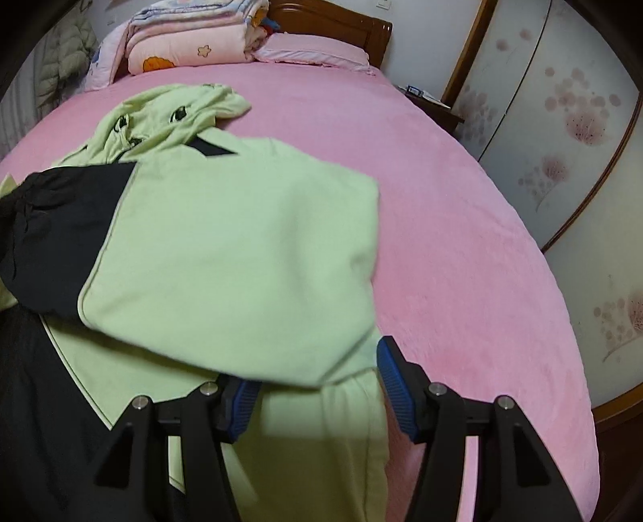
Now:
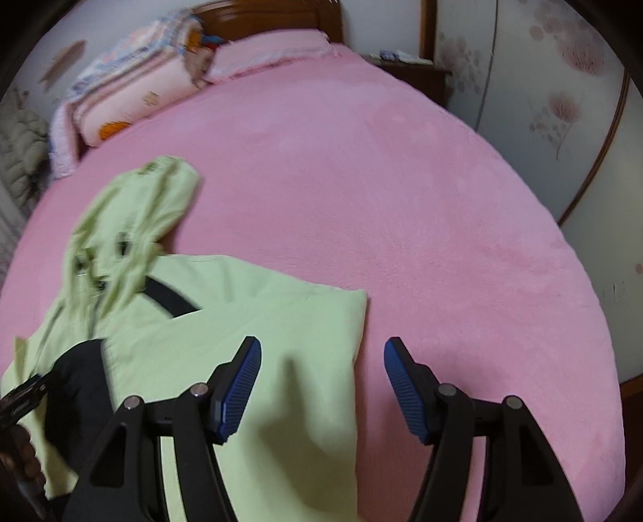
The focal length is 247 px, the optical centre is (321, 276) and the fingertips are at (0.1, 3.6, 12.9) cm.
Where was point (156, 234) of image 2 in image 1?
[215, 114]
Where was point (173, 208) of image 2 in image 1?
[230, 108]
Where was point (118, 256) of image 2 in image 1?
[169, 121]
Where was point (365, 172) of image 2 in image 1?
[382, 139]
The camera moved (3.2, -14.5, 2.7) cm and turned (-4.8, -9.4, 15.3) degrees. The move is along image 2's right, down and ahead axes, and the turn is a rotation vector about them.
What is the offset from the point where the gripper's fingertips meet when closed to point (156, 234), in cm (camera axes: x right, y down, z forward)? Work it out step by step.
Match in image 1: (215, 114)
Lens distortion: too large to triangulate
Depth by eye ≈ 22.4 cm
Right of the camera ≈ -18.1 cm
Down from the camera ≈ -4.7 cm
Offset = (right, down, depth) − fingertips = (-18.1, -4.7, 22.4) − (0.1, 3.6, 12.9) = (-18.2, -8.3, 9.5) cm
If I closed now, would that point be between the fingertips? no
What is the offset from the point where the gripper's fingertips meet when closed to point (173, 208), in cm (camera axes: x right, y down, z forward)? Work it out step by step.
Match in image 1: (230, 108)
Lens distortion: too large to triangulate
Depth by eye ≈ 25.4 cm
Right of the camera ≈ -18.1 cm
Down from the camera ≈ -8.3 cm
Offset = (right, down, depth) − fingertips = (-18.1, -8.3, 25.4) − (0.1, 3.6, 12.9) = (-18.2, -11.9, 12.5) cm
If I closed now, would that point be between the fingertips? no
